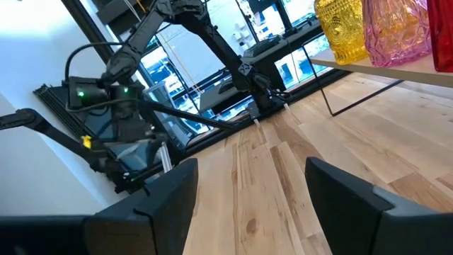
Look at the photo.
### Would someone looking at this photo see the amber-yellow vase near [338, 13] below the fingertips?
No.

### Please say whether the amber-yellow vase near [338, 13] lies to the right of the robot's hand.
Yes.

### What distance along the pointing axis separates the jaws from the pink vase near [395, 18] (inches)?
6.0 in.

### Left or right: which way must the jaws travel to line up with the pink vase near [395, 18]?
Right.

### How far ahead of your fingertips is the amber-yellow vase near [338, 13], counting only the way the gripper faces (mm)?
252 mm.

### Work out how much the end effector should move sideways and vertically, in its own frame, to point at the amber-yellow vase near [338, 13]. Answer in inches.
Right by 5.4 in; up by 3.7 in.

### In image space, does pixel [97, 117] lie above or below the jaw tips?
Above.

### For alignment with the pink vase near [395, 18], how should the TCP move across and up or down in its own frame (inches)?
Right by 5.9 in; up by 3.1 in.

